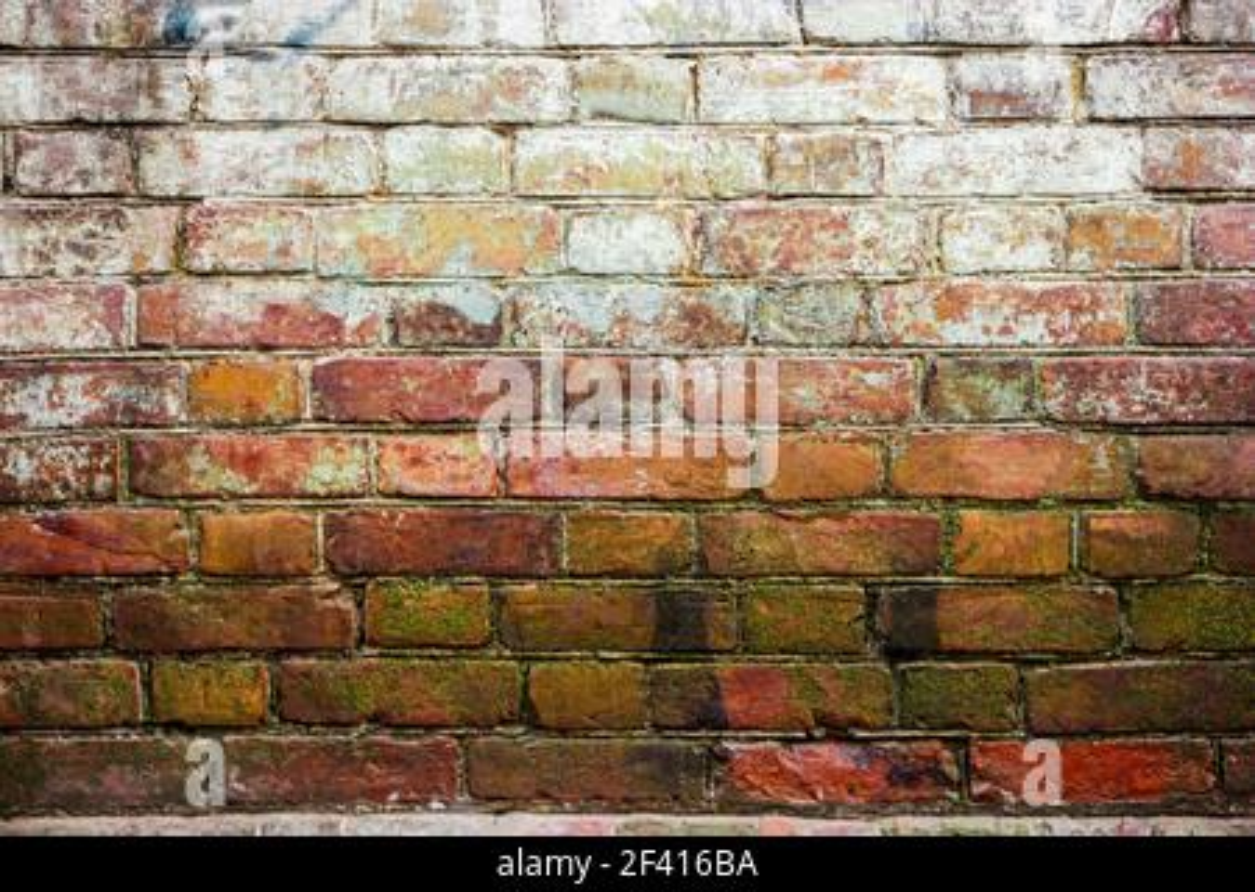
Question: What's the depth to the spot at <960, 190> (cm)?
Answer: 103.6

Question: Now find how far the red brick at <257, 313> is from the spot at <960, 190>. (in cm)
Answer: 63.3

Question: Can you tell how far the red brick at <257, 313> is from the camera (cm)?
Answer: 104.5

